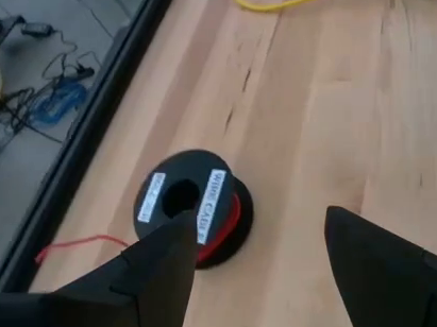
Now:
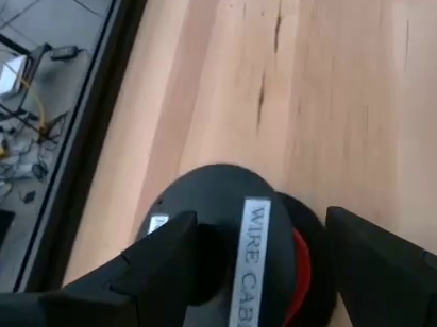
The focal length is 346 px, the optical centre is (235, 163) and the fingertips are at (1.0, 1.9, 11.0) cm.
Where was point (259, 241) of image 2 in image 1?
[216, 189]
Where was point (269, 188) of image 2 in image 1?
[226, 165]
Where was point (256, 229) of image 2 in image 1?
[215, 183]
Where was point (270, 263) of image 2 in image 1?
[220, 200]
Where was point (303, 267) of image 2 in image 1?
[236, 208]
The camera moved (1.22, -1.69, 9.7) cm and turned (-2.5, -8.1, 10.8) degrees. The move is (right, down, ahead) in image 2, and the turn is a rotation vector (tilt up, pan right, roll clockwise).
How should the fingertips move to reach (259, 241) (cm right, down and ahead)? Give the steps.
Same point in image 1: (216, 189)
Lens distortion: small
Corrected for the turn = (216, 189) rotated by (2.5, 8.1, -10.8) degrees = (269, 172)
Shift in y = 172 - 241 = -69 px
Pixels from centre = 172 - 163 = 9 px
Depth = (focal length * move down - pixels from centre * move ahead) / shift = (346 * (-1.69) - 9 * 9.7) / (-69) = (-584.74 - 87.3) / (-69) = -672.04 / (-69) = 9.7 cm
Right of the camera = (x - centre x) * depth / focal length = (259 - 235) * 9.7 / 346 = 0.7 cm
Down from the camera = (y - centre y) * depth / focal length = (241 - 163) * 9.7 / 346 = 2.2 cm
From the fingertips = (right, down, depth) - fingertips = (0.7, 2.2, 9.7) - (1.0, 1.9, 11.0) = (-0.3, 0.3, -1.3) cm
Between the fingers? yes
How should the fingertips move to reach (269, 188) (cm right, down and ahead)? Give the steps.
Same point in image 1: (226, 165)
Lens distortion: small
Corrected for the turn = (226, 165) rotated by (2.5, 8.1, -10.8) degrees = (274, 147)
Shift in y = 147 - 188 = -41 px
Pixels from centre = 147 - 163 = -16 px
Depth = (focal length * move down - pixels from centre * move ahead) / shift = (346 * (-1.69) - (-16) * 9.7) / (-41) = (-584.74 - (-155.2)) / (-41) = -429.54 / (-41) = 10.5 cm
Right of the camera = (x - centre x) * depth / focal length = (269 - 235) * 10.5 / 346 = 1.0 cm
Down from the camera = (y - centre y) * depth / focal length = (188 - 163) * 10.5 / 346 = 0.8 cm
From the fingertips = (right, down, depth) - fingertips = (1.0, 0.8, 10.5) - (1.0, 1.9, 11.0) = (0.0, -1.1, -0.5) cm
Between the fingers? maybe
